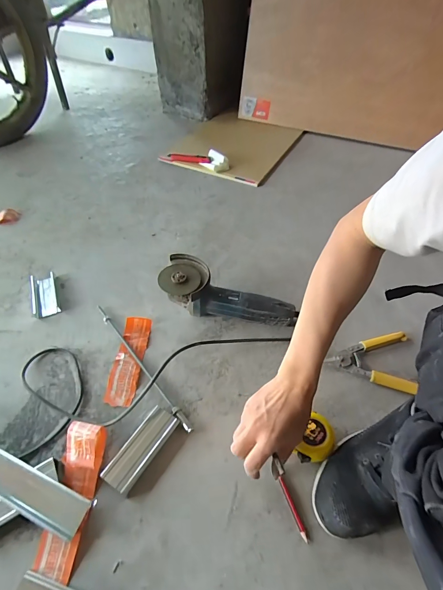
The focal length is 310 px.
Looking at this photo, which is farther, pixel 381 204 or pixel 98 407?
pixel 98 407

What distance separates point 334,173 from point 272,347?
2.434 ft

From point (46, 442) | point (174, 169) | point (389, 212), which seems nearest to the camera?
point (389, 212)

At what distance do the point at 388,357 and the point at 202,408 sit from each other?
1.191 feet

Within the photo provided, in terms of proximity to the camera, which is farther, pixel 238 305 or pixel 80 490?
pixel 238 305

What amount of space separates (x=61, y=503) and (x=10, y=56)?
6.153ft

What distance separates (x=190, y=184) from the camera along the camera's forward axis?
98.5 centimetres

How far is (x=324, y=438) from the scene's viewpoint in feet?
1.541

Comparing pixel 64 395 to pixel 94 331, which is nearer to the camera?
pixel 64 395

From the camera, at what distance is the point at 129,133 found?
121.4cm

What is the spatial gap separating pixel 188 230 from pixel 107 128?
2.387ft

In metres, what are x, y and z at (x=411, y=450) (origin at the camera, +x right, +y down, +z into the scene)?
(0.119, 0.097, 0.195)

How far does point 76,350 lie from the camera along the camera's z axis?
24.07 inches

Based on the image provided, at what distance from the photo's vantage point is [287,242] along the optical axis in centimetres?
81.3

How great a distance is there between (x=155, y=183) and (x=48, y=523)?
883mm

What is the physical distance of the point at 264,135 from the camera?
122.7 cm

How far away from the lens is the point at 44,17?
1.065m

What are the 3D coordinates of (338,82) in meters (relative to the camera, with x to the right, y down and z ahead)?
(0.412, -0.750, 1.099)

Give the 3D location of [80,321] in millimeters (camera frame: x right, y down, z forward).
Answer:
(-294, 56, 652)

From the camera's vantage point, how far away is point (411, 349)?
0.604 meters

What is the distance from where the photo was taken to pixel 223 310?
2.049 feet

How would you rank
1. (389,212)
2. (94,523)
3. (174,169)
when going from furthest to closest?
(174,169) > (94,523) > (389,212)

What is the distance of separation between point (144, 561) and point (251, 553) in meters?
0.142
